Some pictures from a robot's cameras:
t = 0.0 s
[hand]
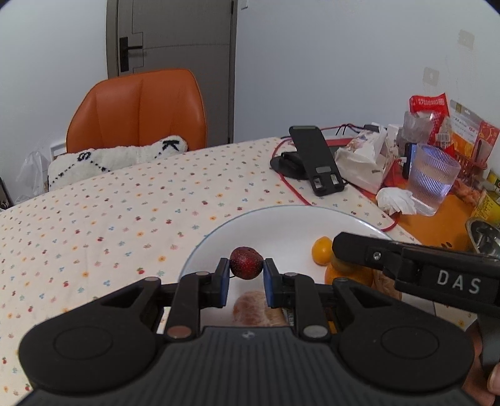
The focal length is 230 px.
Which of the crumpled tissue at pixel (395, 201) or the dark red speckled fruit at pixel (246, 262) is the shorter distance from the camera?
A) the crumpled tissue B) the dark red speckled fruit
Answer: B)
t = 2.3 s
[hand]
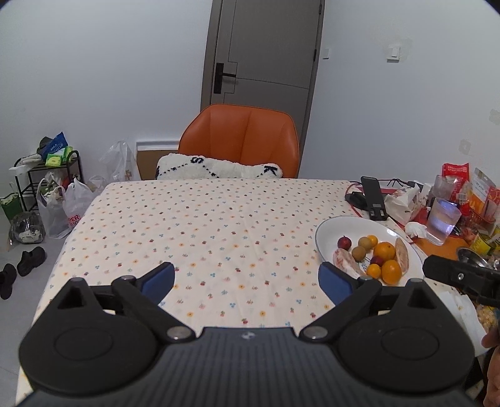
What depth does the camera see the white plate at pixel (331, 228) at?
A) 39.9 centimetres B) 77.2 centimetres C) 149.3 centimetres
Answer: A)
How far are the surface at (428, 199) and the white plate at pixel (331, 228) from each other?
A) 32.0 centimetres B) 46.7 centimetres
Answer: B)
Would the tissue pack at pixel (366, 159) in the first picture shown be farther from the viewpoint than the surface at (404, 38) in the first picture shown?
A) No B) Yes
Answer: A)
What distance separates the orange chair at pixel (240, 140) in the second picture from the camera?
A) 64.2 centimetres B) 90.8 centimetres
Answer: B)
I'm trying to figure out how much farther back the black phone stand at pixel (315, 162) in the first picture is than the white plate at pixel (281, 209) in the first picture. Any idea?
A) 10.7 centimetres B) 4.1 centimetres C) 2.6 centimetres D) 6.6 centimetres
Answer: A)
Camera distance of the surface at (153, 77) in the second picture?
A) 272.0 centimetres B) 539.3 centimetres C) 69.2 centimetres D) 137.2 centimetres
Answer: D)
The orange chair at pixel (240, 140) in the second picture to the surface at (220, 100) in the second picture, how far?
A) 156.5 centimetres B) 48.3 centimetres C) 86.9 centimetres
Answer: C)
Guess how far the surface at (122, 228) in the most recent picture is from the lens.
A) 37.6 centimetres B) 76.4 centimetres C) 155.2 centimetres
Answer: A)
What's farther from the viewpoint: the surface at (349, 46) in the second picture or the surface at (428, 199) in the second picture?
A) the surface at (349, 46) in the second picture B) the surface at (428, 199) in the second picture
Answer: A)
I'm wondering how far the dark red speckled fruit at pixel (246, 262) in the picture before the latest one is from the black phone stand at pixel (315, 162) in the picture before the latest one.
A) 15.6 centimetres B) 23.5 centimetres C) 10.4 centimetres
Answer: B)
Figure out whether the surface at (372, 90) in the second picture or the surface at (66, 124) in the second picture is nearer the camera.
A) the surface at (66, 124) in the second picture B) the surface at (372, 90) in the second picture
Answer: B)
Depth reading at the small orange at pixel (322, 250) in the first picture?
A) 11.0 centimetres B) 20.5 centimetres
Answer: B)
